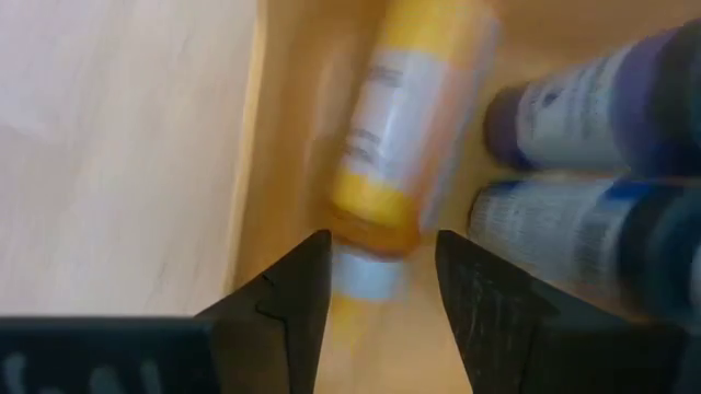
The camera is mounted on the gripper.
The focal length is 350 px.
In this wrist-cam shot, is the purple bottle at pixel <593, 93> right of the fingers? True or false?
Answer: True.
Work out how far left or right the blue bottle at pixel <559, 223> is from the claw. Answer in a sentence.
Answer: The off-center distance of the blue bottle at pixel <559, 223> from the gripper centerline is 4.5 centimetres right.
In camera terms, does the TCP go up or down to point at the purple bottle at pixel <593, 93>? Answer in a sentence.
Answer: Going by the hand-eye camera, the hand must shift toward the purple bottle at pixel <593, 93> up.
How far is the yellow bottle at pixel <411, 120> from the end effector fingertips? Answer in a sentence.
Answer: Right now, the yellow bottle at pixel <411, 120> is 4.2 centimetres from the gripper tips.
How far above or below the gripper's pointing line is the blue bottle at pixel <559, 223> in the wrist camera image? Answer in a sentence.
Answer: The vertical component of the blue bottle at pixel <559, 223>'s offset from the gripper axis, in the wrist image, is 1.6 centimetres up.
